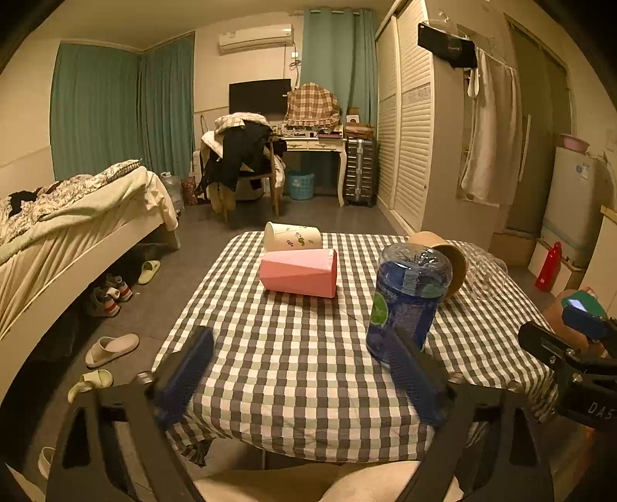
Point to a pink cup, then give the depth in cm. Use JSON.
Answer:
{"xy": [299, 272], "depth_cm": 29.3}

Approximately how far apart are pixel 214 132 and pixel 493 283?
190.2cm

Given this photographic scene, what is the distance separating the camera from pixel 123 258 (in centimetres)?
140.4

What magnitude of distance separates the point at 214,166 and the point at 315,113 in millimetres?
1306

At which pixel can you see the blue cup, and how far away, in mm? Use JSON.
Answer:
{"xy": [408, 299], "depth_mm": 178}

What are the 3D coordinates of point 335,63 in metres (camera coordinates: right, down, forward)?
(0.409, -2.271, 1.952)

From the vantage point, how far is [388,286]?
188 mm

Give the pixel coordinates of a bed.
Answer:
[69, 228]

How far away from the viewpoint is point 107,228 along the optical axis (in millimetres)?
887

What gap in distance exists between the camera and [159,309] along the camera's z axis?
1.028 metres

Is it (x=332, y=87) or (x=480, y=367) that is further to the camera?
(x=332, y=87)

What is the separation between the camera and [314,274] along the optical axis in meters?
0.286

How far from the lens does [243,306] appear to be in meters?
0.299

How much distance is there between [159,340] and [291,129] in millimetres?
2310

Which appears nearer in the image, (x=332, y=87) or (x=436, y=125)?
(x=436, y=125)

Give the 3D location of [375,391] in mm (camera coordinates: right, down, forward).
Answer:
(70, 118, 190)

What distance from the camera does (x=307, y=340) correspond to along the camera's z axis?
9.94 inches

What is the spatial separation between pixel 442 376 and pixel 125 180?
4.700ft

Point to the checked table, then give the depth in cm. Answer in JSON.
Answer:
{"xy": [292, 370], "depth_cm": 21.5}

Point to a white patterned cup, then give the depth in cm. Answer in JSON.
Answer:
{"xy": [292, 236], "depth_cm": 36.3}

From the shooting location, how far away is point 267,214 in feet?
7.179

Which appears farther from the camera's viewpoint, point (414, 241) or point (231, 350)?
point (414, 241)
